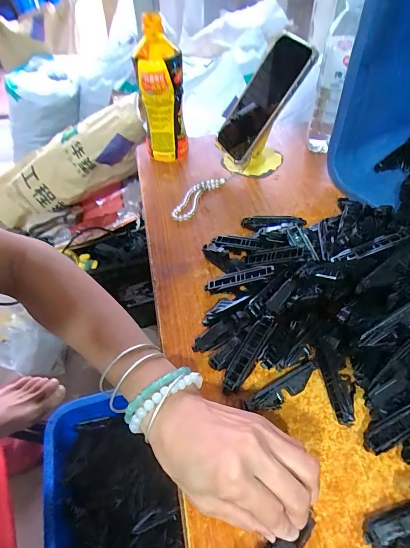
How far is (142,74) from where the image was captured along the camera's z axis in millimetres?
460

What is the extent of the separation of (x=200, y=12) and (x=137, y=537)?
257.5cm

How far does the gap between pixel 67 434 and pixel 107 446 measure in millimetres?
78

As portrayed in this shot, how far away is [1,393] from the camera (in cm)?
51.6

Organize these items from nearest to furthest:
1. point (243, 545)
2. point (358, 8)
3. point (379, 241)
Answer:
point (243, 545), point (379, 241), point (358, 8)

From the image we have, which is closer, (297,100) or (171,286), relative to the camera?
(171,286)

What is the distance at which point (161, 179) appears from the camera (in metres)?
0.531

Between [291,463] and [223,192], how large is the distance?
378mm

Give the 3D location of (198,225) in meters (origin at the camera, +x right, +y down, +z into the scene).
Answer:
(-0.010, -0.066, 0.459)

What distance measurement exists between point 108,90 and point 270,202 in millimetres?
912

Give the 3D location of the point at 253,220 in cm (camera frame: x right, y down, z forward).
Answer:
(6.2, -6.9, 43.3)

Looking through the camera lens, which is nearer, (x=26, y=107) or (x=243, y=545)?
(x=243, y=545)

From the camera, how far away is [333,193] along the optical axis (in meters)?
0.484

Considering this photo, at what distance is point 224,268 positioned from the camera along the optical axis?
0.402m

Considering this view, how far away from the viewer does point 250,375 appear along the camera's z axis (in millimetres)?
318

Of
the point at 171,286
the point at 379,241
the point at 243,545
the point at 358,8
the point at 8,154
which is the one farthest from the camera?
the point at 8,154

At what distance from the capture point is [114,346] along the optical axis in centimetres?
27.6

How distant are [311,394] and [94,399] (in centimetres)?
43.7

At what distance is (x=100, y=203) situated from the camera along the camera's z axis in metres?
0.996

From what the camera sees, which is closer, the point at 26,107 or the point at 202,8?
the point at 26,107

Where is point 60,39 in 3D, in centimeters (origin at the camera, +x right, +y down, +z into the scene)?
(-56.1, -91.2, 129.7)

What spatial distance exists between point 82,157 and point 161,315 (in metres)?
0.576

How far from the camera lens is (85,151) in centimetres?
77.1
